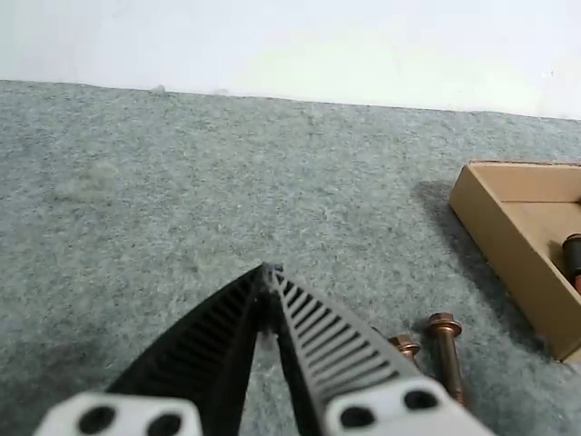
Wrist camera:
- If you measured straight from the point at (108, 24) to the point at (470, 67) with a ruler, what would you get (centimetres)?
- approximately 38.9 cm
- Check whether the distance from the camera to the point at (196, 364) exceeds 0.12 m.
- nope
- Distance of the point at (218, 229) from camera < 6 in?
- nope
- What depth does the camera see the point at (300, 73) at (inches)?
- approximately 17.5 in
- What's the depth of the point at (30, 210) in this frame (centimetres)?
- approximately 27.7 cm
